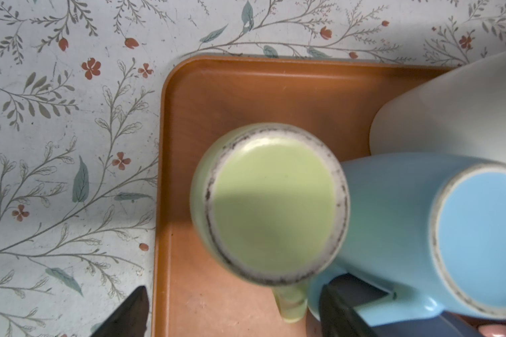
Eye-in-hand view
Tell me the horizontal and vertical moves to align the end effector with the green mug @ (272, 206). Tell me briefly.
0.017 m right and 0.037 m up, then it's aligned.
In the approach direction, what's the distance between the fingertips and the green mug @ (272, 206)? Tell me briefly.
0.011 m ahead.
